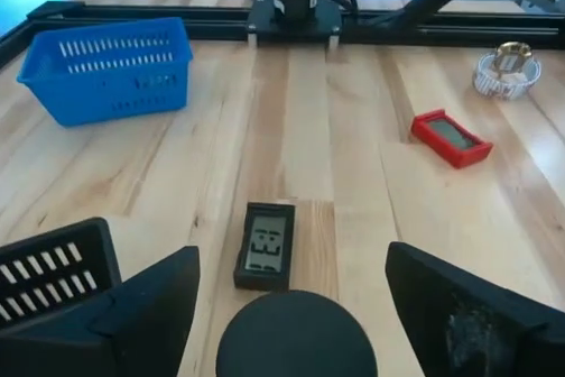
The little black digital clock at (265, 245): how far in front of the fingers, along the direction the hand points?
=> roughly 4.7 inches
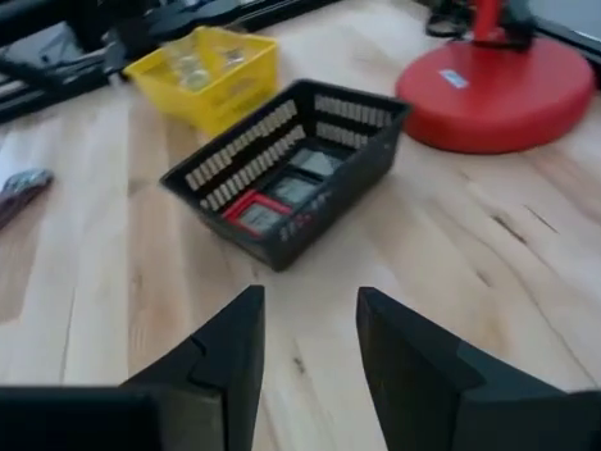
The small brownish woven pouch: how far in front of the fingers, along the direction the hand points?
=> roughly 11.8 inches
